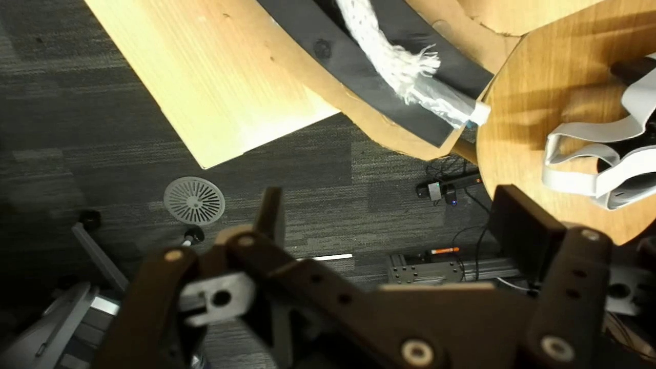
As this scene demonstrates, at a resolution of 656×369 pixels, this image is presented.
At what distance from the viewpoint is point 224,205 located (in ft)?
4.93

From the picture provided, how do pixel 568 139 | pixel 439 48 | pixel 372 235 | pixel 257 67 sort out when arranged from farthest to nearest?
1. pixel 372 235
2. pixel 568 139
3. pixel 257 67
4. pixel 439 48

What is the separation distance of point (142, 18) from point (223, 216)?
1287mm

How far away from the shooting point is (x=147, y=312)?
0.08 meters

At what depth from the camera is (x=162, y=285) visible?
0.09 metres

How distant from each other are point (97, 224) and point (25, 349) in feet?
1.75

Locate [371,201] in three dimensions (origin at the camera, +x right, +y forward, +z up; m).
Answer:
(0.165, 1.483, -0.057)

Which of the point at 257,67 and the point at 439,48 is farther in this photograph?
the point at 257,67

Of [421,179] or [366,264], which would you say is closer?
[421,179]

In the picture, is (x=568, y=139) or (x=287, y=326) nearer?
(x=287, y=326)

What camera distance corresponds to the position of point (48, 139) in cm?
131.4

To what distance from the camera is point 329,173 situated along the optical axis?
141.1cm

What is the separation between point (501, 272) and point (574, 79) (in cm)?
125.2

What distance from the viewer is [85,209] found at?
1.49 m

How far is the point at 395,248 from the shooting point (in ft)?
5.33

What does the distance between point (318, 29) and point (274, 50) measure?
0.04 meters

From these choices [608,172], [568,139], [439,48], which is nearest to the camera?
[439,48]

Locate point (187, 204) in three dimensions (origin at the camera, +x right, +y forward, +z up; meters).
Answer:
(-0.564, 1.494, -0.070)

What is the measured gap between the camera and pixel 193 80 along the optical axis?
1.091 feet

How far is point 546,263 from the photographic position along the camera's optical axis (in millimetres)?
128

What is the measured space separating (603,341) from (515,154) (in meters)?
0.49

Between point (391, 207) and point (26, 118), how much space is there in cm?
132.6

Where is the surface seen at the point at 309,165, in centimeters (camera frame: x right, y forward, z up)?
(-7.2, 138.7, 7.9)
